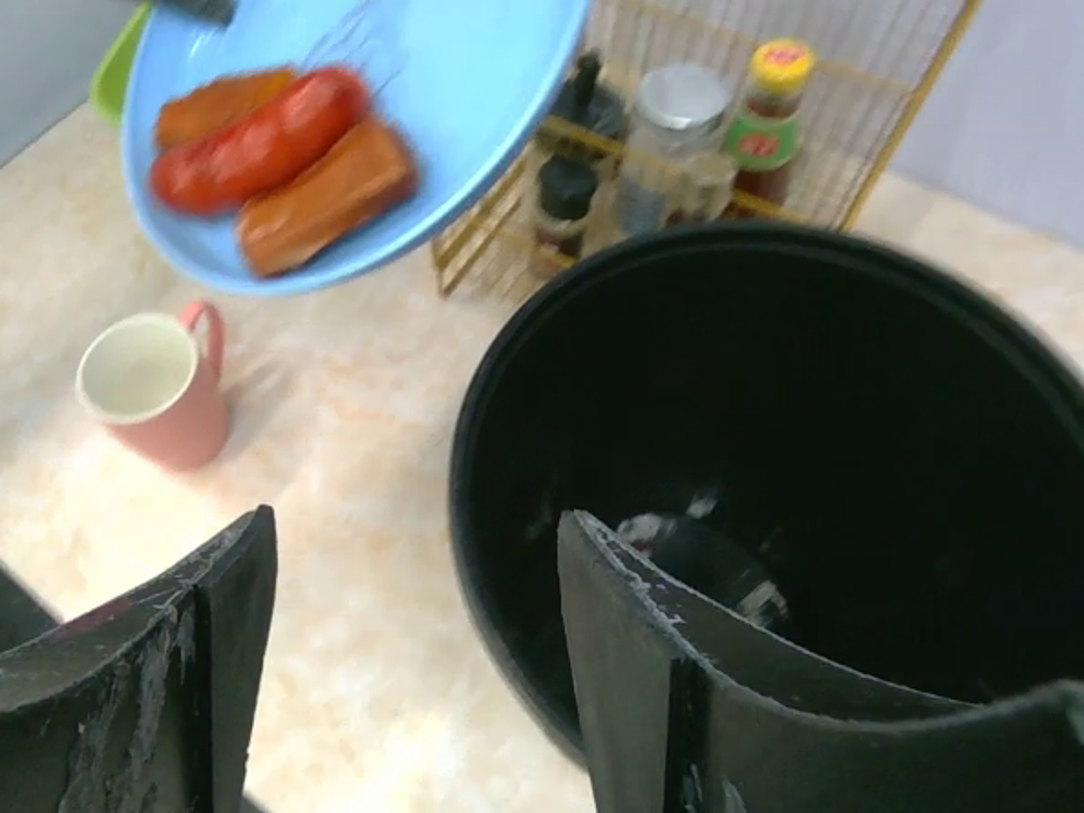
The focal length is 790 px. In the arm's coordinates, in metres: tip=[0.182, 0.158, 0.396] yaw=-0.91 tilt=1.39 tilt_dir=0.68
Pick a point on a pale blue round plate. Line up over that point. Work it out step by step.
Pale blue round plate: at (456, 39)
Spot straight below the gripper: (469, 760)
Offset right in the image ≈ 0.007 m
Offset up in the image ≈ 0.187 m
Image right, in the arm's axes = (cos(yaw), sin(yaw)) = (cos(-0.91), sin(-0.91)) = (0.614, -0.790)
Image up, in the arm's axes = (-sin(yaw), cos(yaw)) = (0.790, 0.614)
Move = offset right · image right + offset up · image up = 0.007 · (0.614, -0.790) + 0.187 · (0.790, 0.614) = (0.152, 0.109) m
Target = tip + move = (0.182, 0.158) + (0.152, 0.109) = (0.334, 0.267) m
Distance to move = √(0.152² + 0.109²) = 0.187 m
Lined up already (within 0.02 m)? 0.187 ≥ 0.02, so no
